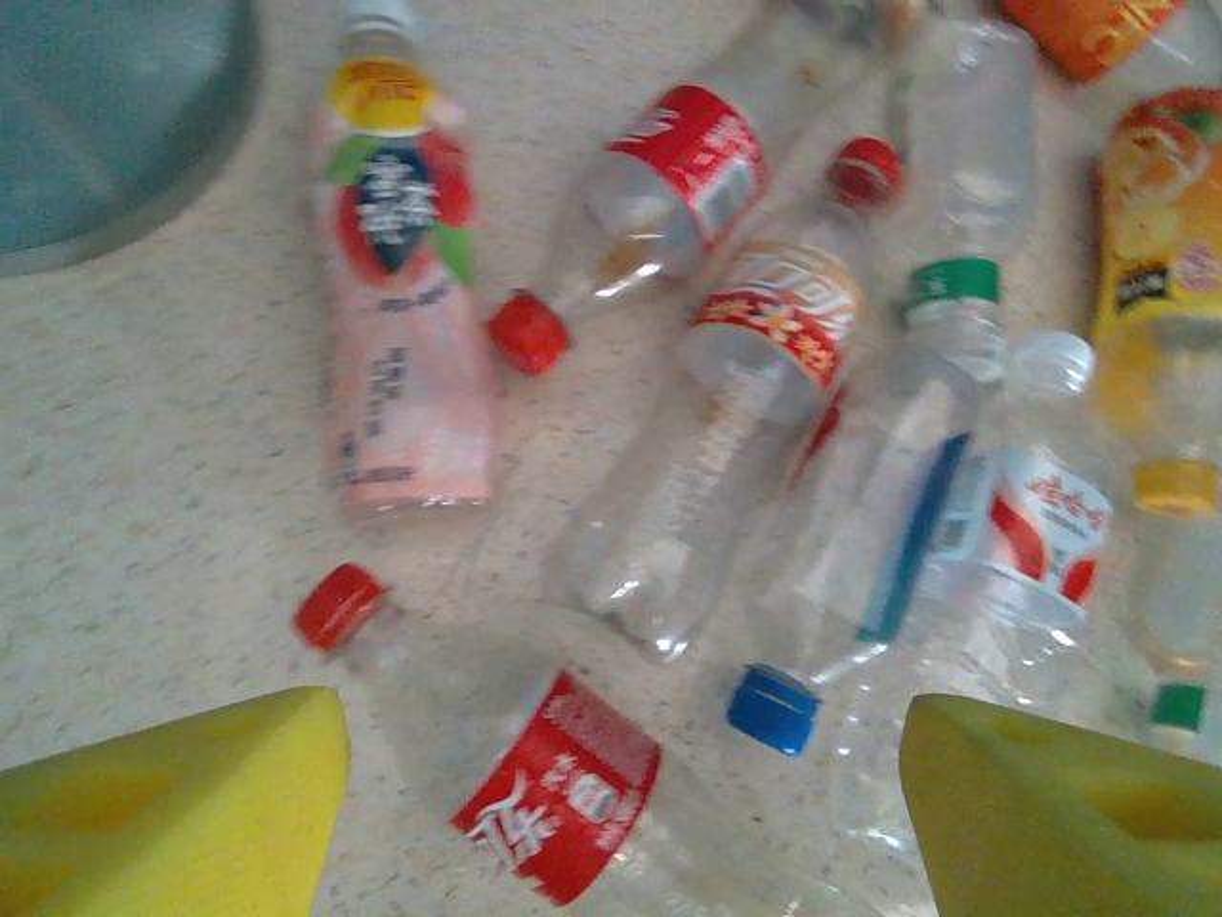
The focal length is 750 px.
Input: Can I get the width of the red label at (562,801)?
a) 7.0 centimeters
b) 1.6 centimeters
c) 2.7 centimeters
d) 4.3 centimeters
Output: d
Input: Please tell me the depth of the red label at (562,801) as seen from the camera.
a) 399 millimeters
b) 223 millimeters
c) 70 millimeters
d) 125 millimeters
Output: b
